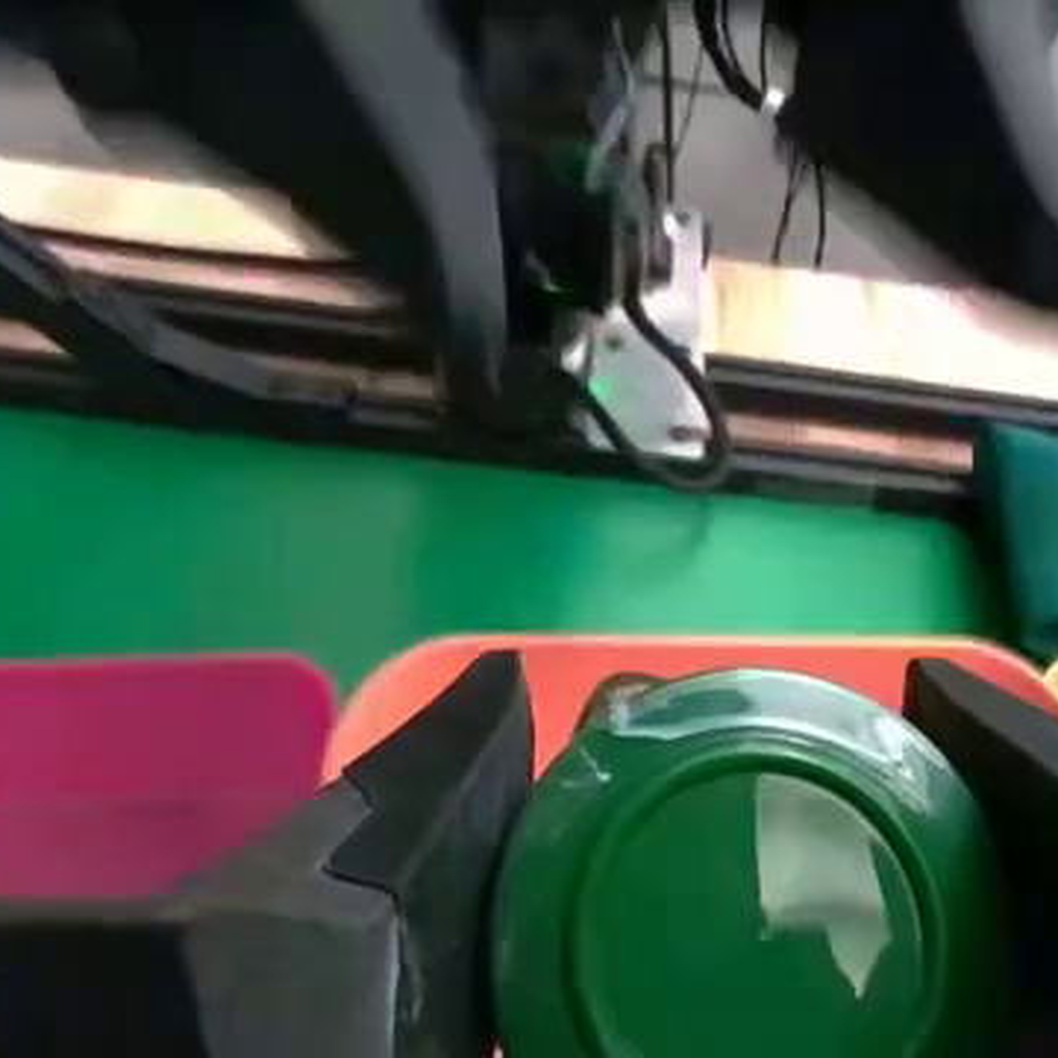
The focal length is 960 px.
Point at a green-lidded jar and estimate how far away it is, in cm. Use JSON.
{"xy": [739, 865], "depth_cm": 6.7}
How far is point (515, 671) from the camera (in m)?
0.102
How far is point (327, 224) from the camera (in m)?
0.082
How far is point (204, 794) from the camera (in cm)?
29.5
